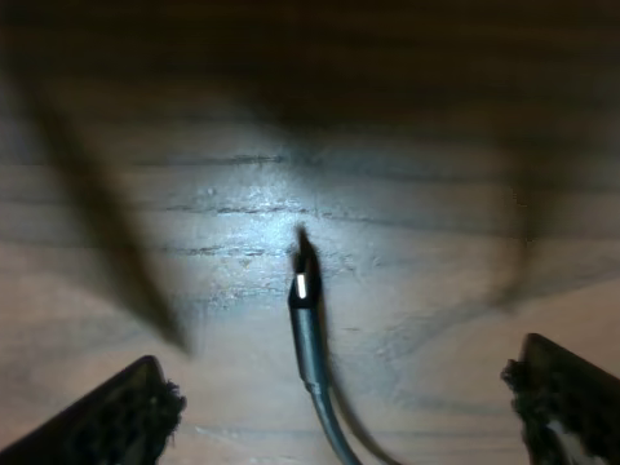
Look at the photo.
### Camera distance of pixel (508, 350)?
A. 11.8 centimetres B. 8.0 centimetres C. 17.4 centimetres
A

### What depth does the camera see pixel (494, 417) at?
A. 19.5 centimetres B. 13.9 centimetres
B

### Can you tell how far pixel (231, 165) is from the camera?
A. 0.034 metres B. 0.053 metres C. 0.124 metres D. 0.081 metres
D

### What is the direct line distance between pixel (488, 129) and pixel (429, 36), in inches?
0.9 inches

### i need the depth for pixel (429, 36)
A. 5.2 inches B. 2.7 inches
B

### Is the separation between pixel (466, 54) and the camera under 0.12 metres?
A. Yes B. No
A

